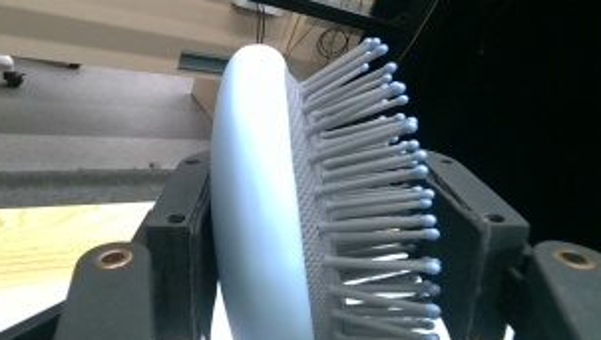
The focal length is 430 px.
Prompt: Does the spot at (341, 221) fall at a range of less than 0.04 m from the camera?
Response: Nope.

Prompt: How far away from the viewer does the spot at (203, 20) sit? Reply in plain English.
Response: About 1.3 m from the camera.

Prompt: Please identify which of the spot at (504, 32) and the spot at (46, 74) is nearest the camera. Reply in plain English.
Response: The closer one is the spot at (504, 32).

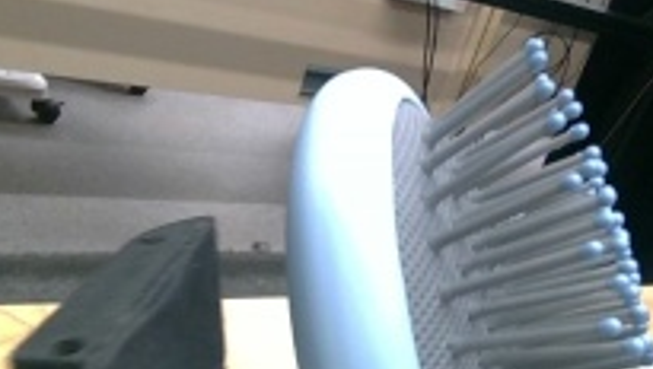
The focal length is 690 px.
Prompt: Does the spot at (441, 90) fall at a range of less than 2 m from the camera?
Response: Yep.

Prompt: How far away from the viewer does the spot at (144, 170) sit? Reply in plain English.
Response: About 1.7 m from the camera.

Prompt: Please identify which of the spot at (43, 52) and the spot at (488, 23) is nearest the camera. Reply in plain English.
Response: The closer one is the spot at (43, 52).

